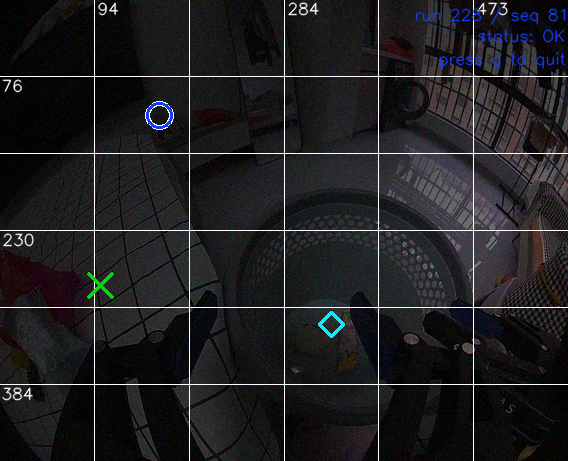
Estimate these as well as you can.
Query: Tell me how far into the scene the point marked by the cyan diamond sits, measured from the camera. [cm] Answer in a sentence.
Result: The point marked by the cyan diamond has a depth from the camera of 39.6 cm.
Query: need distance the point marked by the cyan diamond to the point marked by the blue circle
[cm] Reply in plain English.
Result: Straight-line distance, the point marked by the cyan diamond to the point marked by the blue circle: 142.7 cm.
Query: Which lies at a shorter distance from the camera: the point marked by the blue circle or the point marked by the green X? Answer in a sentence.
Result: The point marked by the blue circle and the point marked by the green X differ in depth, and the closer of them is the point marked by the green X.
